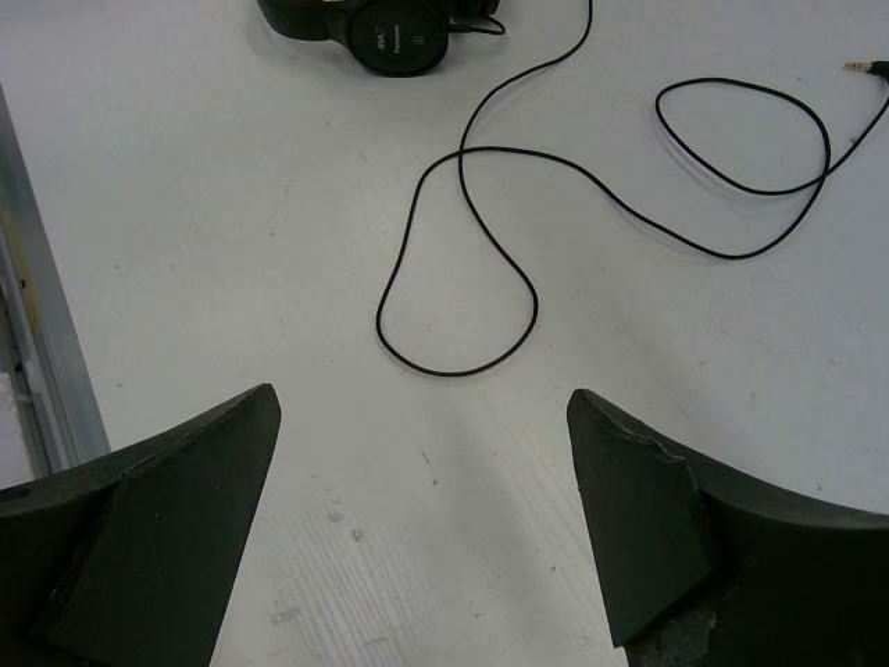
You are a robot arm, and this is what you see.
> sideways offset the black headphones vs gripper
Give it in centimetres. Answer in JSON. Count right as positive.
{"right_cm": -2.7}
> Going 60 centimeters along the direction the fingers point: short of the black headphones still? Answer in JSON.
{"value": false}
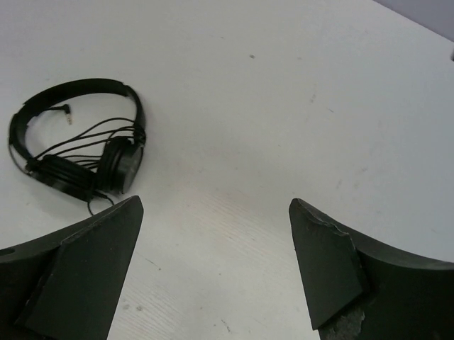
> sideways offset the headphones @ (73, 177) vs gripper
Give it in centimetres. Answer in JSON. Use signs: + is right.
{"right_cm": -16.6}
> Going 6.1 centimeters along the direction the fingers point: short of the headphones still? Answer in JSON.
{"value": true}
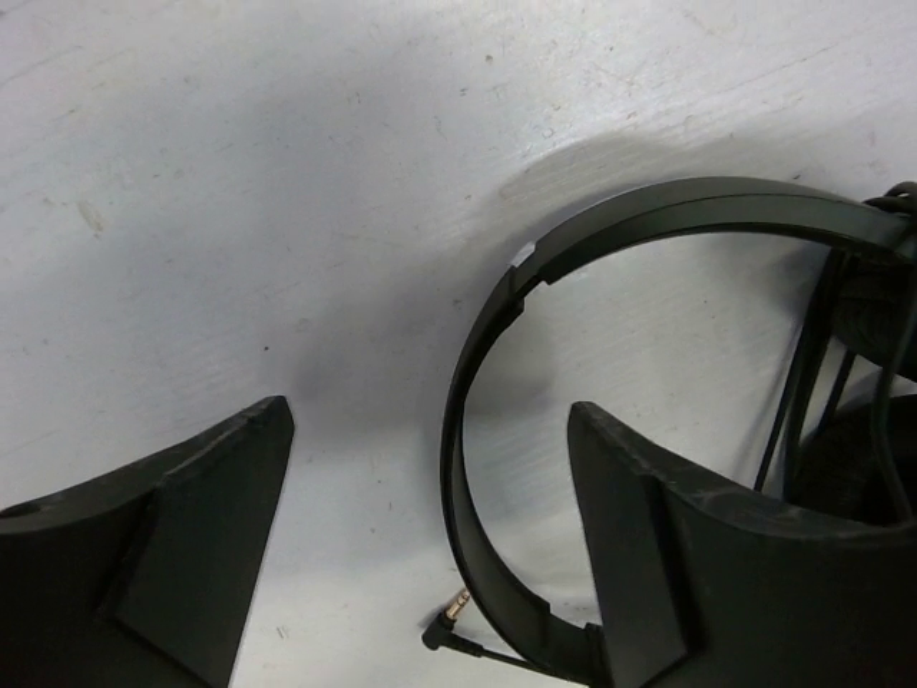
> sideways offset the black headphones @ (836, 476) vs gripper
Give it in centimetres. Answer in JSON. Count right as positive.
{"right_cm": 13.0}
